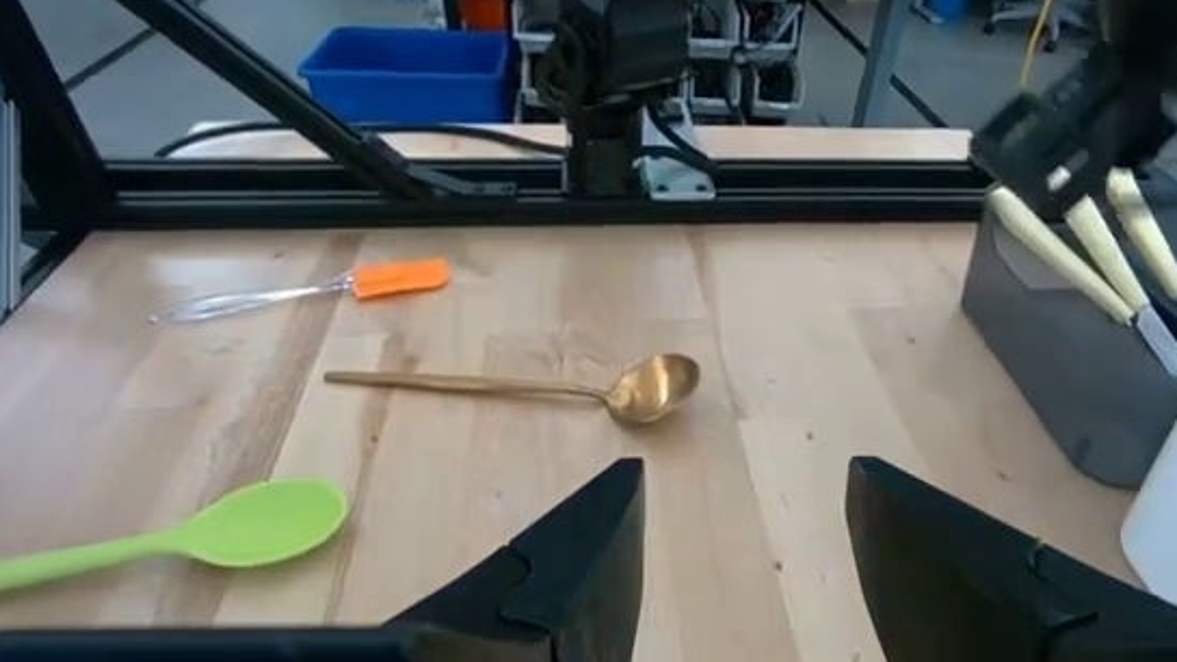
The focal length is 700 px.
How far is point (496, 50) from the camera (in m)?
2.123
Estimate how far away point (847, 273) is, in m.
0.499
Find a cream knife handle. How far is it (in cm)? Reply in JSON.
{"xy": [1035, 241], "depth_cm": 42.4}
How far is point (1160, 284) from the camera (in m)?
0.417
